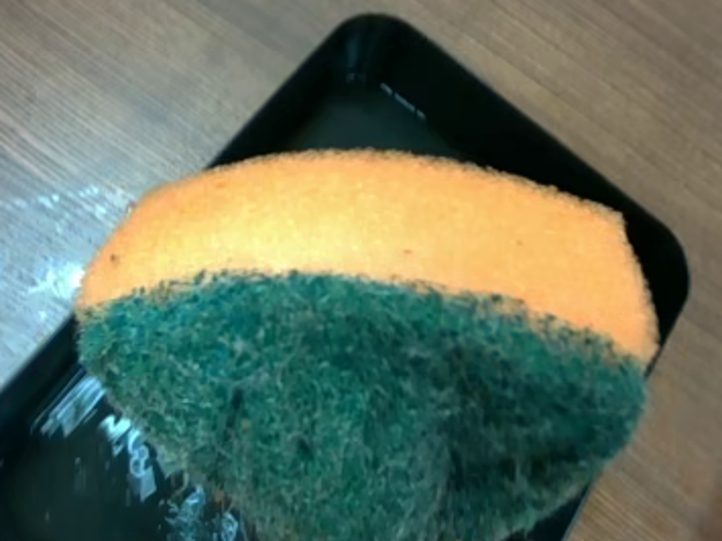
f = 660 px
The surface at x=289, y=265 lies at roughly 6 cm from the camera.
From where the picture was taken, the surface at x=417, y=426 is about 7 cm away.
The surface at x=558, y=265 is at a depth of 7 cm.
